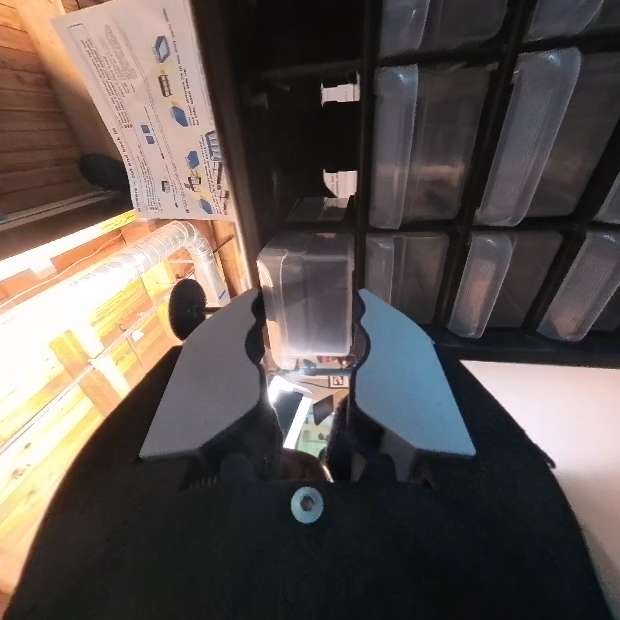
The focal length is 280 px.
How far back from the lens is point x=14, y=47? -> 2153 mm.
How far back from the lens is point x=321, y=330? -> 129 mm.
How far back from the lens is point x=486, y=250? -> 128 mm.
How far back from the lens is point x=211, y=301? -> 3735 mm.
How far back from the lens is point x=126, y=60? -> 402 mm.
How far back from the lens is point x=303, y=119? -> 154 mm.
